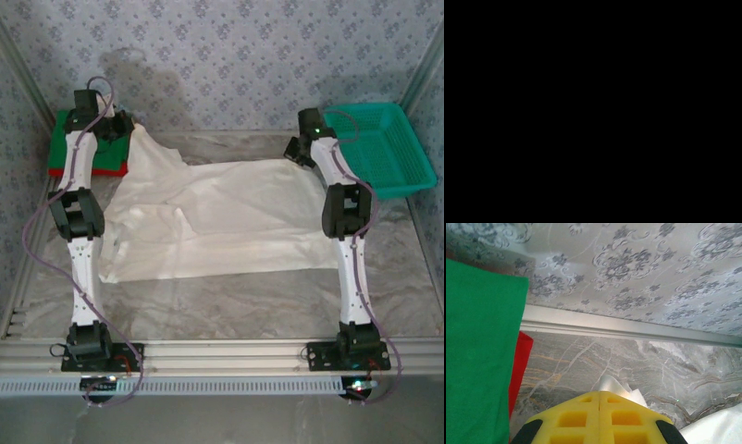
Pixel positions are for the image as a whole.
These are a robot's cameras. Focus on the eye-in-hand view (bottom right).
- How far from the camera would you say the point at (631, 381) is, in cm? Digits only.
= 25.8
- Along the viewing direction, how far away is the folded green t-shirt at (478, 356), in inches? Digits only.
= 4.5
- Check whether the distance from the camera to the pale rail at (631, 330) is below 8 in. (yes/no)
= No.
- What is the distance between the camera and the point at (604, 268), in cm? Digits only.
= 17.0
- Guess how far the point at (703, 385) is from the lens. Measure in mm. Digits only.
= 344
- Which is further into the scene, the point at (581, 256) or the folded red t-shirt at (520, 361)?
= folded red t-shirt at (520, 361)
